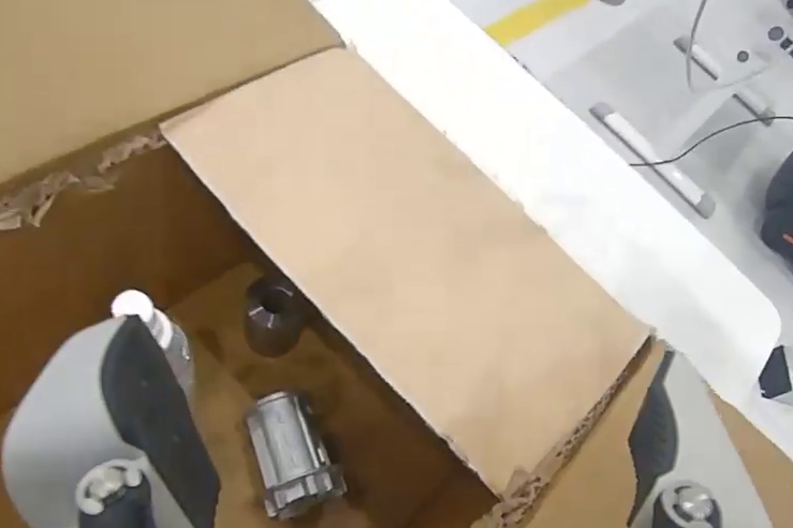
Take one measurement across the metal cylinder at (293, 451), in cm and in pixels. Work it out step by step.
Physical size ≈ 3.7 cm
Edge pixels: (259, 465), (321, 440)
Size in the image = sqrt((321 - 259)^2 + (465 - 440)^2) = 67 px
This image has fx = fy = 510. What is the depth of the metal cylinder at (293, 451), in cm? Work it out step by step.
Distance from the camera = focal length * physical size / size in the image = 510 * 3.7 / 67 = 28.2 cm
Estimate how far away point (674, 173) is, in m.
1.51
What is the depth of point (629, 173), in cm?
56.8
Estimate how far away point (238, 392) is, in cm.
33.5
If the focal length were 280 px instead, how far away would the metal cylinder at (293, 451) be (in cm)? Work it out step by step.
Distance from the camera = focal length * physical size / size in the image = 280 * 3.7 / 67 = 15.5 cm
